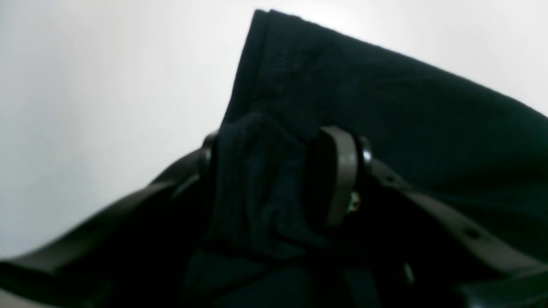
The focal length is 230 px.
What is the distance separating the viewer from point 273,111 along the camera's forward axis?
0.413 ft

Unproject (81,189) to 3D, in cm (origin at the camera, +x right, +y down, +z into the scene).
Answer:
(-11.6, 1.9, 13.5)

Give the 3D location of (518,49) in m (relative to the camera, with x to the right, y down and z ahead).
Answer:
(0.163, -0.073, 0.155)

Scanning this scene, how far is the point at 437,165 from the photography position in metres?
0.131

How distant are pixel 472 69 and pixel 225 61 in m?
0.159

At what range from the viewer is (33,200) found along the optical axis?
0.133m

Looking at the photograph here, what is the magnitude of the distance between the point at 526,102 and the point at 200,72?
0.207m

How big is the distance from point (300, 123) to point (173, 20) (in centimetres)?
10.4

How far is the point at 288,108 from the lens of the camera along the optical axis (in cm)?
12.7

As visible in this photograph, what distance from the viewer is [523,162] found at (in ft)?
0.436

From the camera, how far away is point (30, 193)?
0.438 feet

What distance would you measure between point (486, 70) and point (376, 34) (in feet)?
0.251

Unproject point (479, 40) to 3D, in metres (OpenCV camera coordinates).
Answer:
(0.134, -0.078, 0.153)

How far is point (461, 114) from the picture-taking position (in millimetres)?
136

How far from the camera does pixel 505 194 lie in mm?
133

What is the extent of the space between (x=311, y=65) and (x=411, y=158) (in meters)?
0.077

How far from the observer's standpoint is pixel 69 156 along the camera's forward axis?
135 millimetres

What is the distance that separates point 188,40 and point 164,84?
0.101 ft
